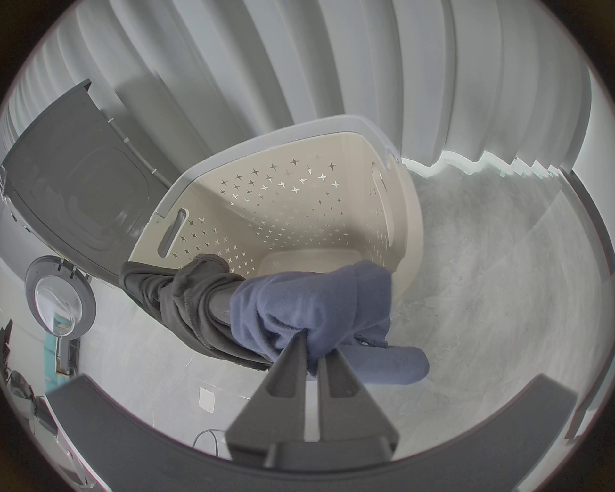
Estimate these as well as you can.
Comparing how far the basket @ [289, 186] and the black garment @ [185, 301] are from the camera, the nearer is the black garment.
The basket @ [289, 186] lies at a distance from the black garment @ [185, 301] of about two hundred sixty-five millimetres.
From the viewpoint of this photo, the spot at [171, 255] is two hundred sixty-eight millimetres away.
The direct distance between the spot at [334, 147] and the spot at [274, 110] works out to three hundred ninety-nine millimetres.
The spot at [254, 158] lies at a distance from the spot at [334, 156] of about one hundred forty-one millimetres.
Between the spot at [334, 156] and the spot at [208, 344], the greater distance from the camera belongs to the spot at [334, 156].
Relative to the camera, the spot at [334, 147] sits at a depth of two hundred thirty-four millimetres.
